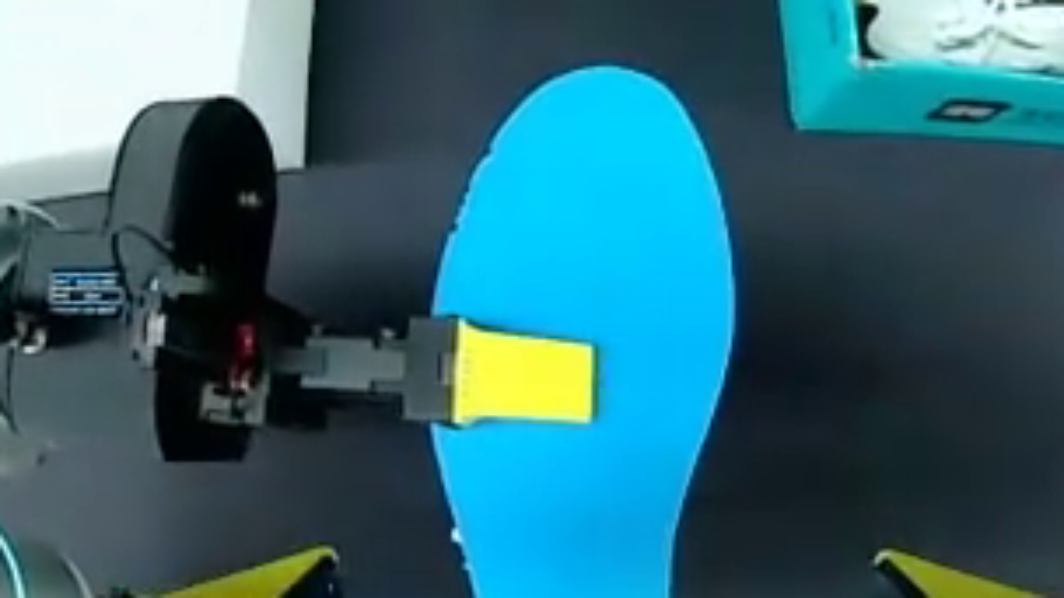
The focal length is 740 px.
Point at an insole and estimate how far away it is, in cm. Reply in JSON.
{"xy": [589, 452], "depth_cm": 20.2}
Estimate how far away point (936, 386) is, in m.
0.57
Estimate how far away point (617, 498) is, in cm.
20.2
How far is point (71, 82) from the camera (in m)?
0.42
